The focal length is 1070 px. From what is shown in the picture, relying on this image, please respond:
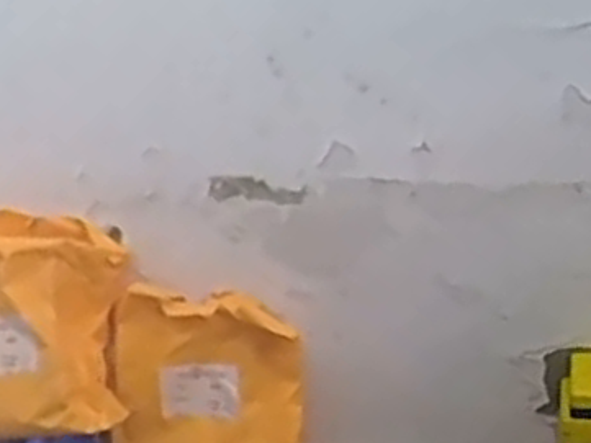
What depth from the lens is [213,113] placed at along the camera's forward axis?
91.1cm

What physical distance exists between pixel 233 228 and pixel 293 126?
106mm

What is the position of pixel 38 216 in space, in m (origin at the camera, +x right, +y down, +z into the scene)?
(-0.218, -0.002, 0.979)

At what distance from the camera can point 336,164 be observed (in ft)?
2.949

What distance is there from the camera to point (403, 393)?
954mm

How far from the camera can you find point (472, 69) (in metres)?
0.845

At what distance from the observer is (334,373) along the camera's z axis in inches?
37.82

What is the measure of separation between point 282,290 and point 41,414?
0.722 ft

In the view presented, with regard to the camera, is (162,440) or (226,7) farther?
(162,440)

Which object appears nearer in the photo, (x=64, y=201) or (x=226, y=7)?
(x=226, y=7)

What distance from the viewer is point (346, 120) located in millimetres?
886

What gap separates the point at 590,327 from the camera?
0.892 m

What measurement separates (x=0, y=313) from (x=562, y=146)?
0.476 metres

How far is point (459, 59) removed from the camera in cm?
84.7

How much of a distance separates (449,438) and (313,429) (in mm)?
125

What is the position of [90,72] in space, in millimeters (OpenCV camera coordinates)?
(-161, -119, 919)

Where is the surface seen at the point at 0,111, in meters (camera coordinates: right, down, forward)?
(-0.240, -0.089, 0.953)

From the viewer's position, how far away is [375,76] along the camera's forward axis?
86.9 cm

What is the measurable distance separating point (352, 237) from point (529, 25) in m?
0.232

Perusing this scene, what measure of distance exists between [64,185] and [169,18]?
0.177m
